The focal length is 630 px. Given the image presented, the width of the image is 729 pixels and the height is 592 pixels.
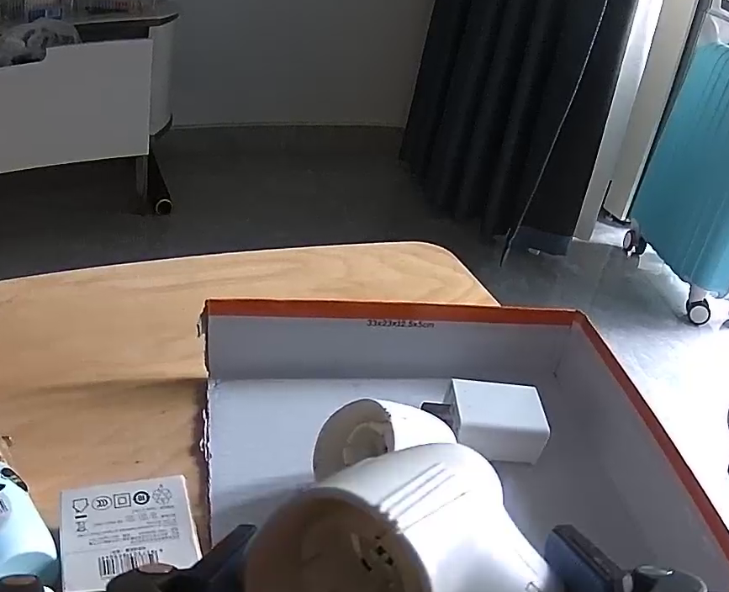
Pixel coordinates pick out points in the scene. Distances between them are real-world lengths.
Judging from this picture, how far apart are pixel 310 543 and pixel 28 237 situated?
1309 millimetres

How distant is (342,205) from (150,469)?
4.058ft

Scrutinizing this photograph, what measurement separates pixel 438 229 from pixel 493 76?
0.38 metres

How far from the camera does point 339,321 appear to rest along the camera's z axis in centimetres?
35.0

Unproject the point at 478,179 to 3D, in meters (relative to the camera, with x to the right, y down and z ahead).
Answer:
(0.261, -0.275, 1.432)

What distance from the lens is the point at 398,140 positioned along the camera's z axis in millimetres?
1812

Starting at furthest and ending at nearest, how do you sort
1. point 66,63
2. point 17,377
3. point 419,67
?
point 419,67
point 66,63
point 17,377

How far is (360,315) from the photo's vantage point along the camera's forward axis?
0.35m

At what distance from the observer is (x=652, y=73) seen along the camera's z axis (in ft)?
5.03

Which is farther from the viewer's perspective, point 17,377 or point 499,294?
point 499,294

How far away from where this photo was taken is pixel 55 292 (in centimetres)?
40.4

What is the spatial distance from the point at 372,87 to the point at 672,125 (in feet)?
2.67

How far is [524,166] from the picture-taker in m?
1.35

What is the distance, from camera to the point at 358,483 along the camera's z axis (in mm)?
107

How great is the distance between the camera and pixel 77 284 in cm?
41.5

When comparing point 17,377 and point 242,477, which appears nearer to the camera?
point 242,477

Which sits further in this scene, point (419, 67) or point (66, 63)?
point (419, 67)

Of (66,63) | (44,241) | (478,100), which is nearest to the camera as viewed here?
(66,63)

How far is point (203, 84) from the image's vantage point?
5.123 ft

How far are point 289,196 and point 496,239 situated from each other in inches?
19.60

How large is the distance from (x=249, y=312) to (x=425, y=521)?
0.25 m

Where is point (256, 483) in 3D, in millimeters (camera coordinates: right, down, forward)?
(-53, 89, 289)

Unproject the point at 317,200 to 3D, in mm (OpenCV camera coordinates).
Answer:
(-113, -229, 1491)
